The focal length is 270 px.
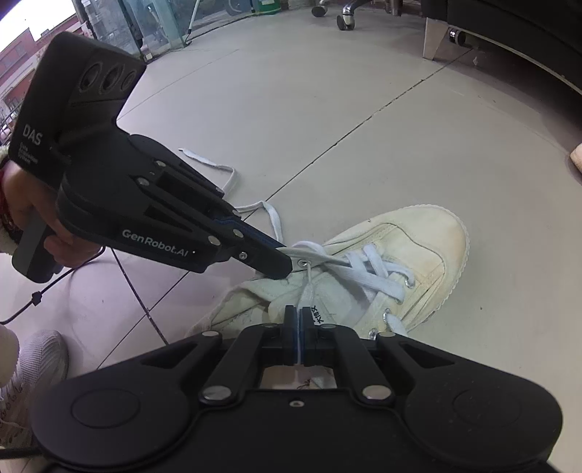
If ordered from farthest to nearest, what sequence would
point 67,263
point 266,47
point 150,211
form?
point 266,47 → point 67,263 → point 150,211

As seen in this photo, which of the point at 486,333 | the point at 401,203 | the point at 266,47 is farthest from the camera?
the point at 266,47

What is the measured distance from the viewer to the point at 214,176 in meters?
0.314

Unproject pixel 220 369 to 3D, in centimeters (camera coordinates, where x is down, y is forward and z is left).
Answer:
(3.3, 6.7, 2.1)

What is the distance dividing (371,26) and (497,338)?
1.018 m

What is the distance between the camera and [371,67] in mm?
452

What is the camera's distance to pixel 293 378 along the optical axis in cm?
16.5

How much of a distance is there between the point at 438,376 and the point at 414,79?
543mm

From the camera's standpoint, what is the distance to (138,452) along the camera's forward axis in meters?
0.032

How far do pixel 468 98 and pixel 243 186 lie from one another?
0.435m

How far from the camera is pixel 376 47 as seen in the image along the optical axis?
0.534m

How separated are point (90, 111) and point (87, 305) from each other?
0.776 feet

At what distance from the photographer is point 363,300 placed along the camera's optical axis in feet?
0.522

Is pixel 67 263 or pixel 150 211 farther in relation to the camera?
pixel 67 263

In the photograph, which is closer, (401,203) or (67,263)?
(67,263)

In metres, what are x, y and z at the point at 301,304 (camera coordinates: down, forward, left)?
(0.033, 0.161, -0.003)

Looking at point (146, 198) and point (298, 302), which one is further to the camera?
point (298, 302)

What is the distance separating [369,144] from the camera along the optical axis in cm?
30.9

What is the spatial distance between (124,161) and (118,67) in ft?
0.183

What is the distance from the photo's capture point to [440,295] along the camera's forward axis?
0.556 feet

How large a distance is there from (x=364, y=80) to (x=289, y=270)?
0.428 meters

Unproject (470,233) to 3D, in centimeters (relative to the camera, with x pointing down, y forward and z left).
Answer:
(-1.6, 22.5, -17.2)

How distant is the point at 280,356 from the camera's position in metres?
0.096
